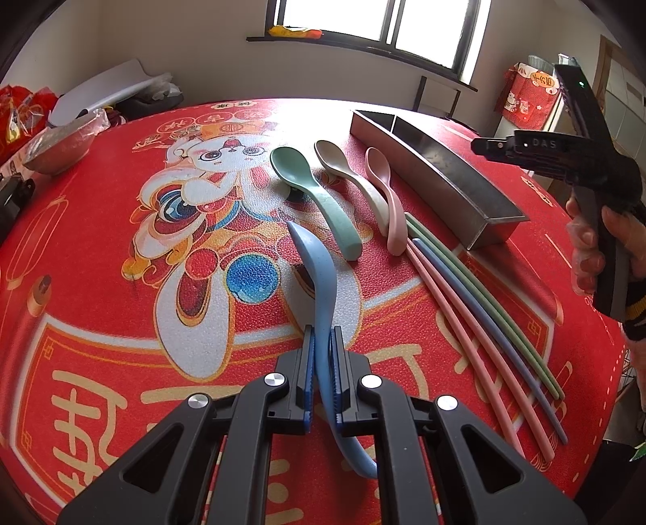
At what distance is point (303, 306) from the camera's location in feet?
0.472

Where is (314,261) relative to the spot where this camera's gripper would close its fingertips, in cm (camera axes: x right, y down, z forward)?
(-0.3, -3.9, 0.4)

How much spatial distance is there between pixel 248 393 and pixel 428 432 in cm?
5.8

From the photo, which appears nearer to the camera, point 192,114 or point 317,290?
point 317,290

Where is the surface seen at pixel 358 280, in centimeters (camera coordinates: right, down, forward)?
(2.4, 0.8, 16.2)

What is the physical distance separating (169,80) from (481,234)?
118.3 centimetres

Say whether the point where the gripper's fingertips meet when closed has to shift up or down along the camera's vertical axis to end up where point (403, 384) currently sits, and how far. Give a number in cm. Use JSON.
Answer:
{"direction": "down", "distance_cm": 2.8}

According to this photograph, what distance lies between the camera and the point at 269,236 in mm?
178

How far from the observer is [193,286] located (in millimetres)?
141

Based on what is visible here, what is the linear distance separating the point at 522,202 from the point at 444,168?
0.630ft

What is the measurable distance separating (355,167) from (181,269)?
0.701ft

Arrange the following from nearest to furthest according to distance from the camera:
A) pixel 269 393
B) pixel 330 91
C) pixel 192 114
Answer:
pixel 269 393, pixel 192 114, pixel 330 91

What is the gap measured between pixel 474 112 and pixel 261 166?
6.479 feet

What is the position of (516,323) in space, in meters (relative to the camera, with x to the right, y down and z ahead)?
(0.160, 0.045, 0.154)

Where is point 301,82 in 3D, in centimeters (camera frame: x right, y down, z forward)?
(-10.0, -93.9, 99.3)

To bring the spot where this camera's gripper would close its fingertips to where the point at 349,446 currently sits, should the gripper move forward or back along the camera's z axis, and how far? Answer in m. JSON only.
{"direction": "back", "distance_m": 0.044}

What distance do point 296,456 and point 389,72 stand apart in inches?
62.59

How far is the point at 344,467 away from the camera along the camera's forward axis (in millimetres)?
89

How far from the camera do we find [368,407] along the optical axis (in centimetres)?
7.0

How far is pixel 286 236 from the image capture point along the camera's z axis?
17.9 cm

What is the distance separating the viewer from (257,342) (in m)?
0.126

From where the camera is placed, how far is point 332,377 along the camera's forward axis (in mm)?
97

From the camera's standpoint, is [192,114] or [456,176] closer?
[456,176]

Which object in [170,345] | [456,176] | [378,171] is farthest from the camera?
[456,176]

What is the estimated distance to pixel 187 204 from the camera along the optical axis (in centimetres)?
19.1

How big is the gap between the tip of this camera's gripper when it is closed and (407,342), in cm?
5.3

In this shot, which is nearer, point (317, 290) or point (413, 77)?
point (317, 290)
